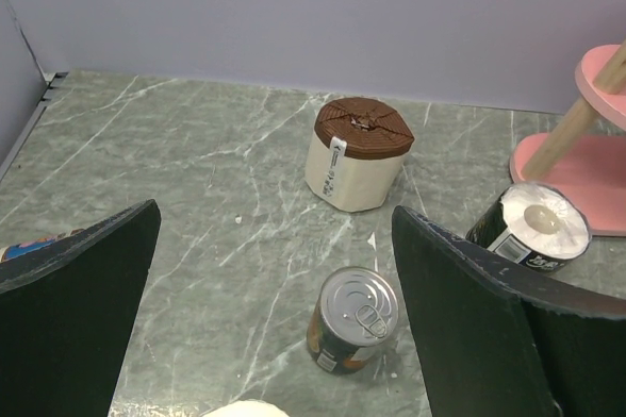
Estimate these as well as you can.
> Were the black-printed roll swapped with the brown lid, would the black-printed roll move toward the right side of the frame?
no
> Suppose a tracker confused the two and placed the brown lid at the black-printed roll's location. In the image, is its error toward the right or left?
right
